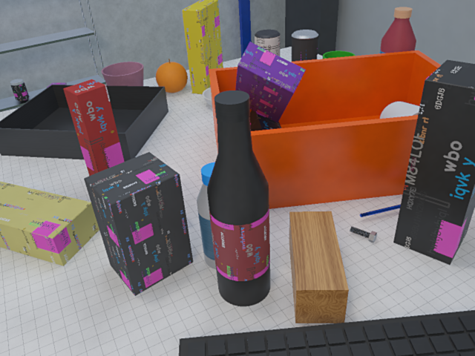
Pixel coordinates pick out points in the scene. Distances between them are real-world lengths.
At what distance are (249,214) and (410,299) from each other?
210mm

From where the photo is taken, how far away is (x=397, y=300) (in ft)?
1.517

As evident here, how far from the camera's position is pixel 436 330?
409 mm

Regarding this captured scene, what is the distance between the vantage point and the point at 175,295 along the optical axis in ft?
1.591

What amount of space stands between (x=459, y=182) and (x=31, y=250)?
0.508 meters

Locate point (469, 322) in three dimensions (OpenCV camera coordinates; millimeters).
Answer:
(224, 140, 414)

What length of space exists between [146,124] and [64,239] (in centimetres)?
32.0

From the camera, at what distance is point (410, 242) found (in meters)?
0.519

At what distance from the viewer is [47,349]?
435 millimetres

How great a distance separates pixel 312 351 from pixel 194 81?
2.274ft

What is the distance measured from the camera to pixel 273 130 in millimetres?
546

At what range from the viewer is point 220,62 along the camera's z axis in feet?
3.290

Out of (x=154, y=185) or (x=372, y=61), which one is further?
(x=372, y=61)

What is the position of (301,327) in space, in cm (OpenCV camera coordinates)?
(6.3, 14.8, 42.4)

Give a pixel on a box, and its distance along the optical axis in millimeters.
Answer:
(202,42), 899 millimeters

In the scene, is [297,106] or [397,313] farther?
[297,106]

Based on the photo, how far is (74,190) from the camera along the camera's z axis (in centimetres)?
67.3

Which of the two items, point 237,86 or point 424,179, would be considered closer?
point 424,179
